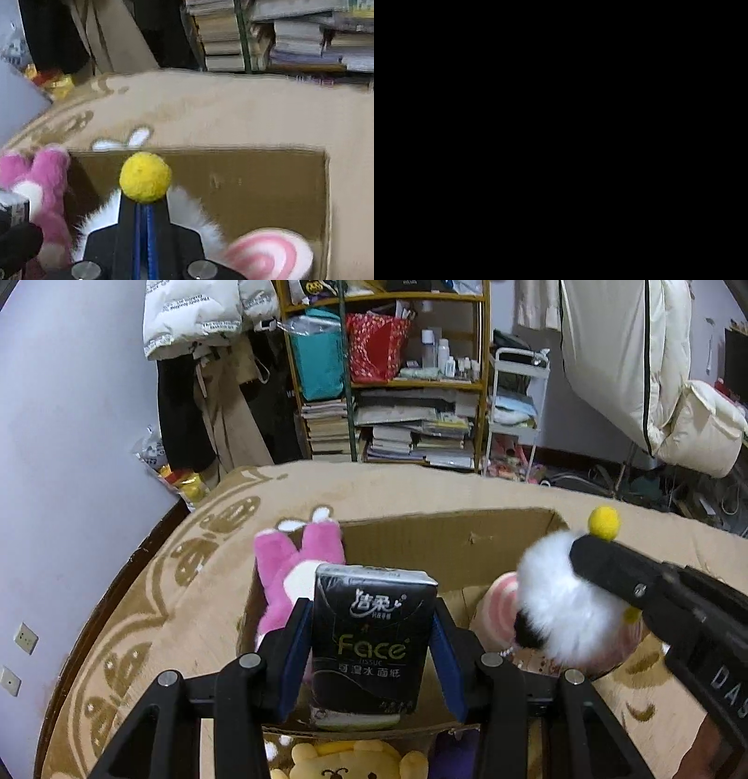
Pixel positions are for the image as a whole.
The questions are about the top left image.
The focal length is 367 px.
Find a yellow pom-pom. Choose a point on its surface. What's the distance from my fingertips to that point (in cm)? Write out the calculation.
Where the fingertips would meet: at (143, 205), depth ~ 12.9 cm
Yellow pom-pom: at (144, 178), depth ~ 11.0 cm
Forward = object depth - fingertip depth = 11.0 - 12.9 = -1.9 cm
Right of the fingertips ~ 0.0 cm
Down from the fingertips ~ -1.4 cm
Straight-line distance = sqrt(forward**2 + right**2 + down**2) = sqrt((-1.9)**2 + 0.0**2 + (-1.4)**2) = 2.4 cm
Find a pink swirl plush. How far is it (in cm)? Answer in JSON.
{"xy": [268, 260], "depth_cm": 20.5}
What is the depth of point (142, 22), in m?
1.219
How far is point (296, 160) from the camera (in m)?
0.206
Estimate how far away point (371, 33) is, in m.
0.880
